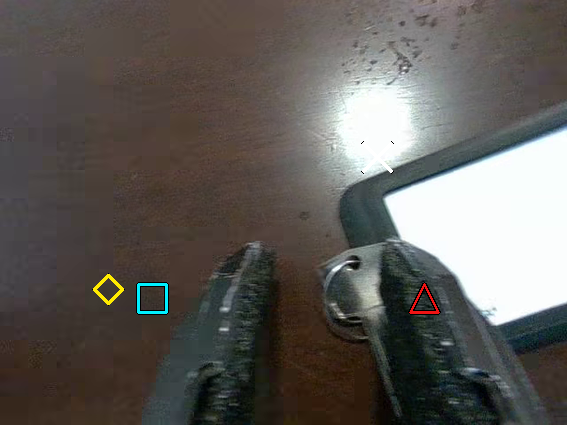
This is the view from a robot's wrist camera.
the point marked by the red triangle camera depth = 0.08 metres.
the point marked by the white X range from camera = 0.13 metres.
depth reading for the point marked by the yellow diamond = 0.13 metres.
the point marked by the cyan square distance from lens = 0.13 metres.
